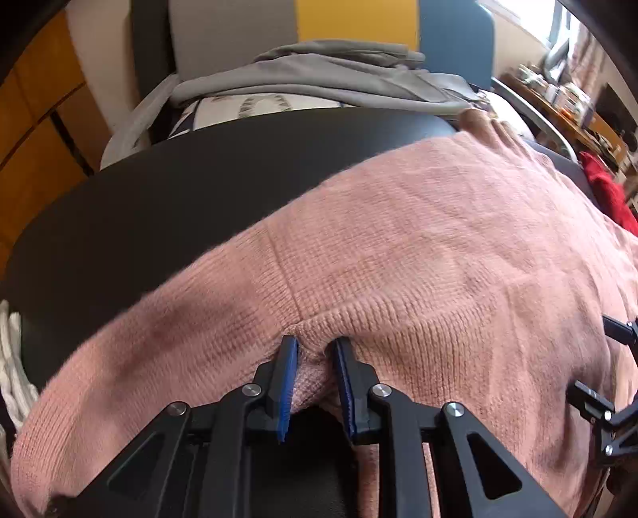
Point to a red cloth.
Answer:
(602, 187)

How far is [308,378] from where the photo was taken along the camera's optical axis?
0.377 ft

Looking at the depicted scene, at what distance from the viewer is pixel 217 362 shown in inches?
4.71

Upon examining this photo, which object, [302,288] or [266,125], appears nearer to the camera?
[302,288]

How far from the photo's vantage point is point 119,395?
0.109 metres

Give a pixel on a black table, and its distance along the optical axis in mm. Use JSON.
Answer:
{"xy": [180, 191], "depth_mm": 214}

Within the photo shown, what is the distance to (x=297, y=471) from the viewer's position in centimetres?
10.7

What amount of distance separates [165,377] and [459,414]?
0.147 metres

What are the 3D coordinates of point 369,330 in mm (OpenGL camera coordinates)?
(27, -26, -117)

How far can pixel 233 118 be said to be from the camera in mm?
432

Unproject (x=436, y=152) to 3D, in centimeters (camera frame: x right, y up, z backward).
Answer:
(12.8, 13.0, -20.7)

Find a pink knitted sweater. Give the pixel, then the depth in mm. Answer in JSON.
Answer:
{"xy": [419, 239], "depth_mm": 150}

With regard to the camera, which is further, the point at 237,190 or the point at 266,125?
the point at 266,125

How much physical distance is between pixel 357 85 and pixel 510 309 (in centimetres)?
58.4

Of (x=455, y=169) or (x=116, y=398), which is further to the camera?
(x=455, y=169)

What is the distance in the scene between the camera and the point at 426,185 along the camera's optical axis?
0.180m

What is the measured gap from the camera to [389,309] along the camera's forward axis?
0.388 feet

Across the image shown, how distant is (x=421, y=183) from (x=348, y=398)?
17.7 cm

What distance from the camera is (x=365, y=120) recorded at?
0.259 m

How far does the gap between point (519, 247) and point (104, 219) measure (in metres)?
0.420
